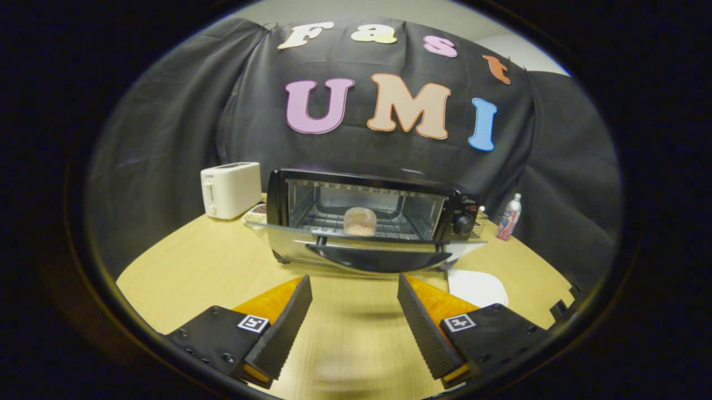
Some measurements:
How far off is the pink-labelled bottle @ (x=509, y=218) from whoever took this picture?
I'd say 19.4 in.
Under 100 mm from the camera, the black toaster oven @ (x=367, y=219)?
no
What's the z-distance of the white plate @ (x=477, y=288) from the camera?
Estimated at 10.6 in.
